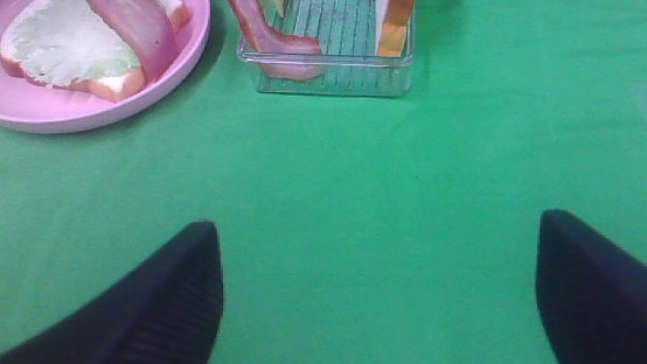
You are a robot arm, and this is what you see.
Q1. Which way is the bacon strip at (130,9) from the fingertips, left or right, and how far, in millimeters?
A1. left 176 millimeters

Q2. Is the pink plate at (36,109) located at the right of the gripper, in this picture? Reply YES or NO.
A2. NO

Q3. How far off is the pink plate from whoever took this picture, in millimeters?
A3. 452 millimeters

